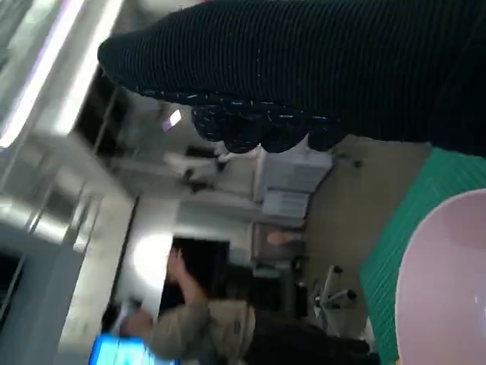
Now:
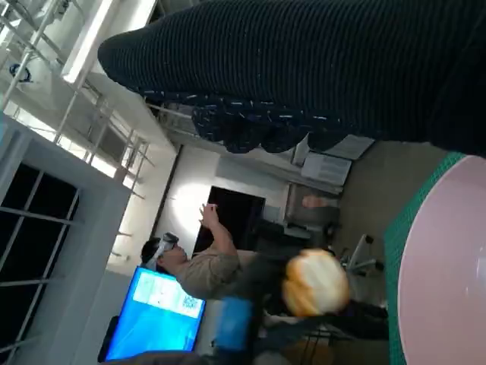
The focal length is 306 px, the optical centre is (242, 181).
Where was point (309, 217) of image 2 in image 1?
[275, 254]
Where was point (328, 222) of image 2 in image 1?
[295, 256]
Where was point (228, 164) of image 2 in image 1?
[188, 211]
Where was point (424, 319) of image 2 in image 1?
out of view
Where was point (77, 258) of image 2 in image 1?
[22, 342]
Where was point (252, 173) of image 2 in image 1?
[213, 217]
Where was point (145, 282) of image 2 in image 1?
[107, 355]
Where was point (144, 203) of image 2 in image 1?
[100, 264]
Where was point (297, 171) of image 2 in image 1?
[258, 210]
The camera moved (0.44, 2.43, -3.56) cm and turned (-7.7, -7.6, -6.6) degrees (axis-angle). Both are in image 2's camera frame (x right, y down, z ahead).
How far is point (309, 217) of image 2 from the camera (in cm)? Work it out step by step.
In image 1: (275, 254)
Lens distortion: small
Corrected for the turn = (275, 254) rotated by (7.7, 7.6, 6.6) degrees = (309, 218)
Shift in y = 218 − 217 = 1 px, too small to triangulate
Estimated depth ≈ 400.9 cm
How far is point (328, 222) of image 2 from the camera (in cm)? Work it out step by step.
In image 1: (295, 256)
Lens distortion: small
Corrected for the turn = (295, 256) rotated by (7.7, 7.6, 6.6) degrees = (329, 223)
Shift in x = 329 − 328 = 1 px, too small to triangulate
Estimated depth ≈ 395.1 cm
